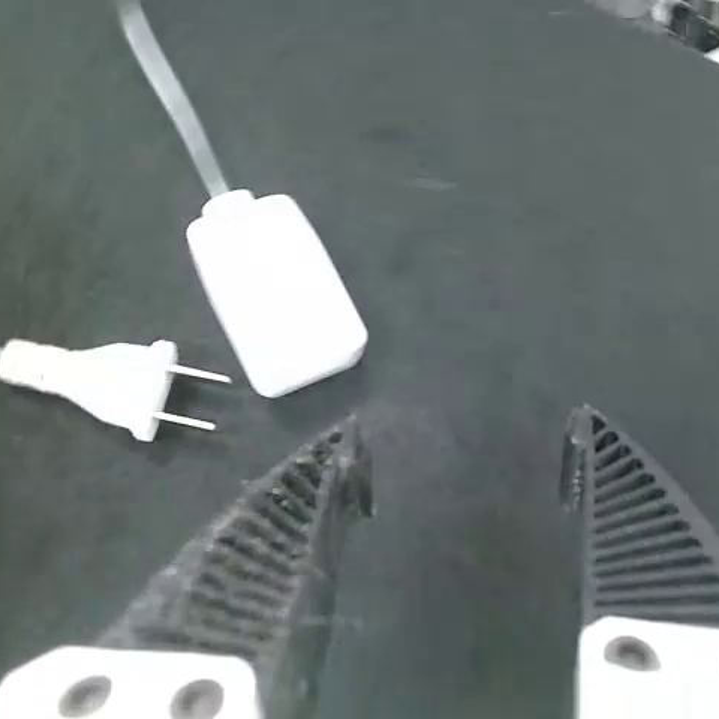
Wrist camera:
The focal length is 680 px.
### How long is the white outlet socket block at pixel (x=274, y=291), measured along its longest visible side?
5.6 cm

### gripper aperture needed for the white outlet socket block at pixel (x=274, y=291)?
3.3 cm

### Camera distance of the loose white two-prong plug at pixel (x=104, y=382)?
16.7 cm

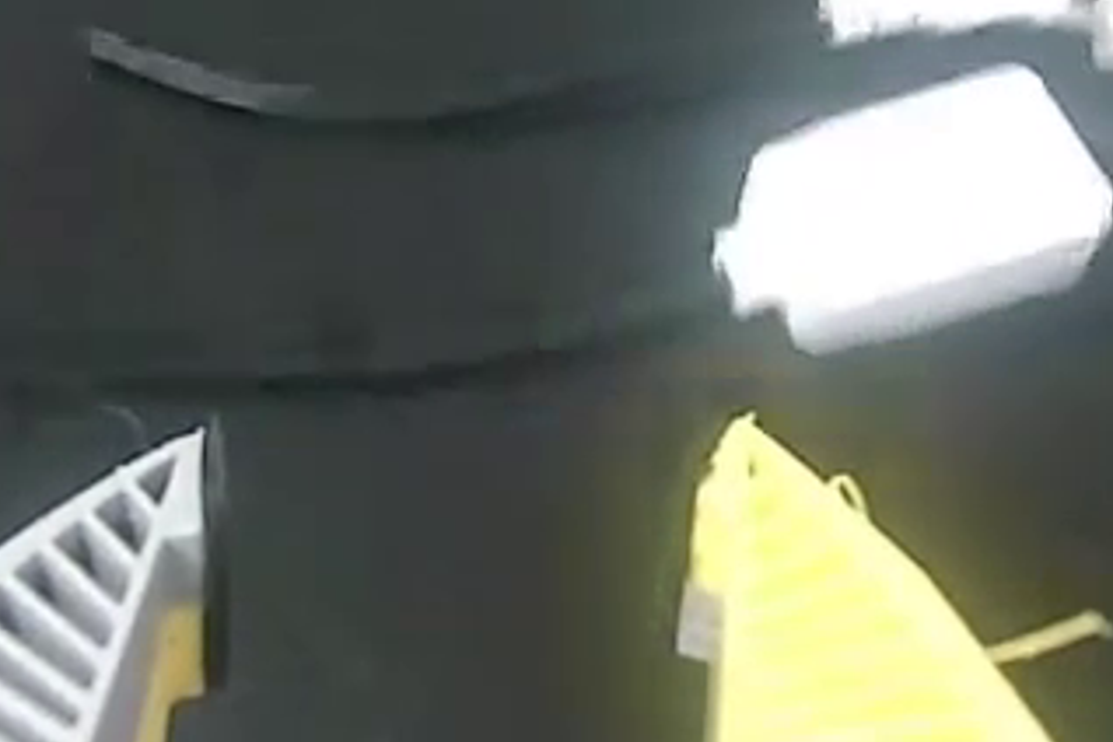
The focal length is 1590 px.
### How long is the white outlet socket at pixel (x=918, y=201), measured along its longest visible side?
5.7 cm

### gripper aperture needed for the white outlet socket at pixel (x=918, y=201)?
3.4 cm

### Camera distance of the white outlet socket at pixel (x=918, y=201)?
23.5 cm

